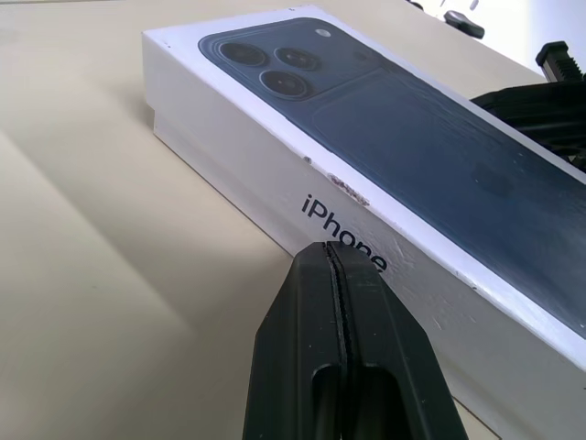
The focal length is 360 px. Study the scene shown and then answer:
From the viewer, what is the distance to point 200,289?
112mm

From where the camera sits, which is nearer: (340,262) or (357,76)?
(340,262)

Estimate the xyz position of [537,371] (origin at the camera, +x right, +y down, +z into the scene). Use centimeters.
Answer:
(5.8, 3.5, 8.4)

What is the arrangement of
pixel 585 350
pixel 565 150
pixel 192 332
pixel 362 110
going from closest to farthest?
1. pixel 585 350
2. pixel 192 332
3. pixel 362 110
4. pixel 565 150

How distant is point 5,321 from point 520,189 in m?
0.16

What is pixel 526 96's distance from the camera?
6.09 inches

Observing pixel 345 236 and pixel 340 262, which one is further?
pixel 345 236

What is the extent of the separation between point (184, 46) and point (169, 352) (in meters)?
0.10

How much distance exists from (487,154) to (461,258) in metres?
0.07

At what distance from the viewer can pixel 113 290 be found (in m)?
0.10

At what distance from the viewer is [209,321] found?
10.6 centimetres

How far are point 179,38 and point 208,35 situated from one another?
11 millimetres

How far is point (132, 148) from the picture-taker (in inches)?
5.71

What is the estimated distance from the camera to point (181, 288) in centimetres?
11.0

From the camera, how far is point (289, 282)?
7.5cm

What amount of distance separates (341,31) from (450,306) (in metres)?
0.14

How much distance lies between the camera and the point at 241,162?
0.391 ft

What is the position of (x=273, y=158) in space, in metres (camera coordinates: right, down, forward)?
(-0.006, -0.019, 0.107)

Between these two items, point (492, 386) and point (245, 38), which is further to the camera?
point (245, 38)

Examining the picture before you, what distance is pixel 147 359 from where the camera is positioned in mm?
94

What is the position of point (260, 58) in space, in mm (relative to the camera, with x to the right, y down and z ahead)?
(-12, -59, 130)

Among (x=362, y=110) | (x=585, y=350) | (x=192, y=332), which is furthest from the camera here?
(x=362, y=110)

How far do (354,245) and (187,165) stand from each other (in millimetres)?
82
